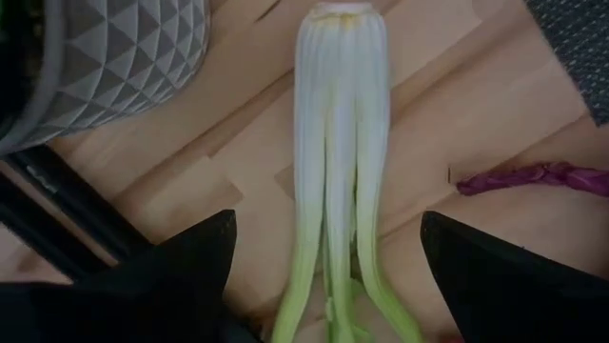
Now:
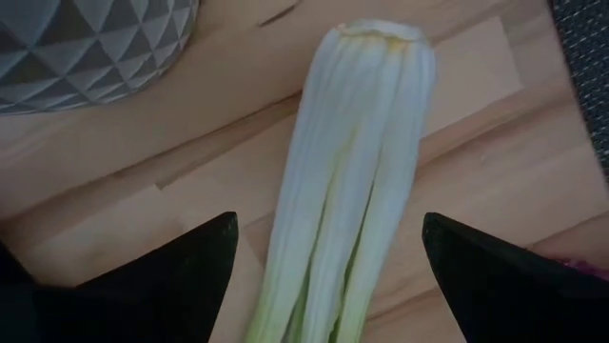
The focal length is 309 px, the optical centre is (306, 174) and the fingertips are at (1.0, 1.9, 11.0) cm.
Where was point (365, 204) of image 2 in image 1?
[354, 145]
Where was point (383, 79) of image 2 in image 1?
[344, 50]
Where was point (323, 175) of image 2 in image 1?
[318, 133]
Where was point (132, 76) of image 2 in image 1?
[177, 80]
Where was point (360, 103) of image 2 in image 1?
[331, 70]
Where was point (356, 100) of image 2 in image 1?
[328, 69]
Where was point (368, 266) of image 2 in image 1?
[368, 189]
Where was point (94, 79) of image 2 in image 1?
[156, 88]
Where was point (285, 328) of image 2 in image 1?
[318, 243]
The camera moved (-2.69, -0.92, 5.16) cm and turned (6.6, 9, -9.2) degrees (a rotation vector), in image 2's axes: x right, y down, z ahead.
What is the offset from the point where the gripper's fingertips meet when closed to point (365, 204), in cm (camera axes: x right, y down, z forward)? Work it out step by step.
Match in image 1: (354, 145)
Lens distortion: small
With the camera's turn undone = (354, 145) rotated by (-6.6, -9, 9.2) degrees = (306, 185)
Disparity in x = 306 - 365 = -59 px
Pixels from centre = 306 - 306 = 0 px
Depth = (focal length * move right - pixels from centre * move ahead) / disparity = (309 * (-2.69) - 0 * 5.16) / (-59) = (-831.21 - 0) / (-59) = -831.21 / (-59) = 14.1 cm
Right of the camera = (x - centre x) * depth / focal length = (365 - 306) * 14.1 / 309 = 2.7 cm
Down from the camera = (y - centre y) * depth / focal length = (204 - 174) * 14.1 / 309 = 1.4 cm
Offset = (right, down, depth) - fingertips = (2.7, 1.4, 14.1) - (1.0, 1.9, 11.0) = (1.7, -0.5, 3.1) cm
Is that point where the fingertips would close? no
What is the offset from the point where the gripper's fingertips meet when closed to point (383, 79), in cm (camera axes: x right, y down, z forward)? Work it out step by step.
Match in image 1: (344, 50)
Lens distortion: small
With the camera's turn undone = (344, 50) rotated by (-6.6, -9, 9.2) degrees = (311, 94)
Disparity in x = 311 - 383 = -72 px
Pixels from centre = 311 - 306 = 5 px
Depth = (focal length * move right - pixels from centre * move ahead) / disparity = (309 * (-2.69) - 5 * 5.16) / (-72) = (-831.21 - 25.8) / (-72) = -857.01 / (-72) = 11.9 cm
Right of the camera = (x - centre x) * depth / focal length = (383 - 306) * 11.9 / 309 = 3.0 cm
Down from the camera = (y - centre y) * depth / focal length = (79 - 174) * 11.9 / 309 = -3.7 cm
Offset = (right, down, depth) - fingertips = (3.0, -3.7, 11.9) - (1.0, 1.9, 11.0) = (2.0, -5.6, 0.9) cm
Is that point where the fingertips would close? no
